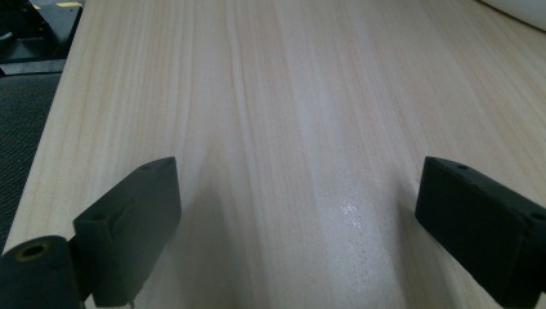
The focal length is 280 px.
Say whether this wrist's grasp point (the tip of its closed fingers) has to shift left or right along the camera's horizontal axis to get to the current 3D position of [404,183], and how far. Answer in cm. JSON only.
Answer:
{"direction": "right", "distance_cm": 4.1}

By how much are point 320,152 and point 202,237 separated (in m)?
0.055

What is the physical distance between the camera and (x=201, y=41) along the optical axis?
14.4cm

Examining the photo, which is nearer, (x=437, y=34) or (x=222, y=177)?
(x=222, y=177)

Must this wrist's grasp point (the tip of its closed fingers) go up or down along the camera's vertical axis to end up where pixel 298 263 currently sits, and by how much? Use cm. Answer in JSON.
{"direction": "down", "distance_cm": 3.0}

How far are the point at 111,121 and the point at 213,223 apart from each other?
0.216 feet

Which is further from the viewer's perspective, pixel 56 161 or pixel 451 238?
pixel 56 161

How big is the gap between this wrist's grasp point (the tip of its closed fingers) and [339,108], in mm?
35

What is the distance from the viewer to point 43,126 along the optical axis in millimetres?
183

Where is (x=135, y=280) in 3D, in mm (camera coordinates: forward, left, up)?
(64, 32, -29)

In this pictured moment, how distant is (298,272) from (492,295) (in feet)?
0.166

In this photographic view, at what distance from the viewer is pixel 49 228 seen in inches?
3.86

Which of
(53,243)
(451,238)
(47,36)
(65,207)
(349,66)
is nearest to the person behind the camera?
(53,243)

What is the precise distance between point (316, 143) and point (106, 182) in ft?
0.273

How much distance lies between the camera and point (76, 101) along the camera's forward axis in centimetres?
12.6

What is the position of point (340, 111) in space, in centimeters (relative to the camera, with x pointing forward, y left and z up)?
(12.2, -3.0, 1.9)

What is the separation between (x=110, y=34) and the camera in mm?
148

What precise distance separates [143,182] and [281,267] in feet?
0.168

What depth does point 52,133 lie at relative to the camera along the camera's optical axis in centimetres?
11.8

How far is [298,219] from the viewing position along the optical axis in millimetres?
99

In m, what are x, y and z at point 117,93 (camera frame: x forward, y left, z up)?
(0.128, 0.071, 0.028)

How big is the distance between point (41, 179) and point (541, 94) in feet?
0.703

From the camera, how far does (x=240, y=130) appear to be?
118mm

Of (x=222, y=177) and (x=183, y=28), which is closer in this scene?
(x=222, y=177)

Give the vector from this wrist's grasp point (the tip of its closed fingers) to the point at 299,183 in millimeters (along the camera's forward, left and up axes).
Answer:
(-6, -1, -5)

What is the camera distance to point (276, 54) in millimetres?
139

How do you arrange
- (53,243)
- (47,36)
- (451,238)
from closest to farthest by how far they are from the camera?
(53,243)
(451,238)
(47,36)
